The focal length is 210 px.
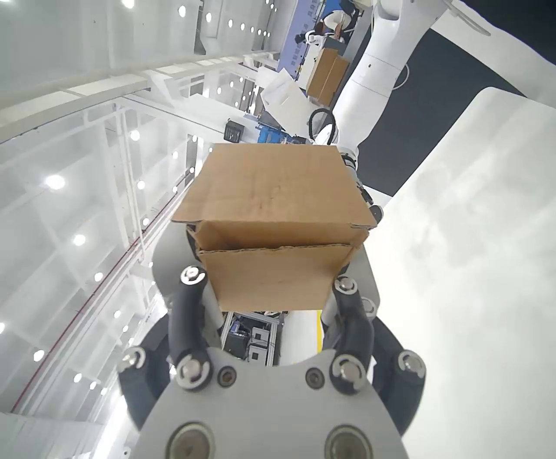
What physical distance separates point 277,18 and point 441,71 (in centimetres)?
888.9

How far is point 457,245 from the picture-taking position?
0.419 meters

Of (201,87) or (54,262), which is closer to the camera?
(54,262)

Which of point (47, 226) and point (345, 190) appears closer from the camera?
point (345, 190)

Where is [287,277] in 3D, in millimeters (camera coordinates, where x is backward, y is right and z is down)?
(-108, 9, 23)

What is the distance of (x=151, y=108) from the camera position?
572.1 cm

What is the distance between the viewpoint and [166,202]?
25.208 ft

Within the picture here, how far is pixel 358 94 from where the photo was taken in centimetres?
39.4

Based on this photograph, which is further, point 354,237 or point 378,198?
point 378,198

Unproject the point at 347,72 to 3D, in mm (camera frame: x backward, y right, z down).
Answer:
(-916, 349, -730)

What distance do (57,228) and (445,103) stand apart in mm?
6606

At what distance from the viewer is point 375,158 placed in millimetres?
1145

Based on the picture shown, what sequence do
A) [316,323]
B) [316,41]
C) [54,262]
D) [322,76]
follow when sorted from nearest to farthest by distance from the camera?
[322,76], [316,323], [316,41], [54,262]

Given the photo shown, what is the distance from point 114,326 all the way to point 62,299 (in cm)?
211.3

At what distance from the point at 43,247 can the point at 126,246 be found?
2.386 metres

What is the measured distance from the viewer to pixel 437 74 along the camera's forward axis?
0.845m

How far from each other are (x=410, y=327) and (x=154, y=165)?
7.889m

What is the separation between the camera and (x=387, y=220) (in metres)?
0.670

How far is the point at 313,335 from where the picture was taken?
88.20 inches

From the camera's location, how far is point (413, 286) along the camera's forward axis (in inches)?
19.41

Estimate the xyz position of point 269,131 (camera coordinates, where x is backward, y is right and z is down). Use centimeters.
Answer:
(-668.4, -4.4, -325.5)

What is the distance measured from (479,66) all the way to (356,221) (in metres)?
1.342

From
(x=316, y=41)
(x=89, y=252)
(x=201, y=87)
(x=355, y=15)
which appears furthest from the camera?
(x=201, y=87)
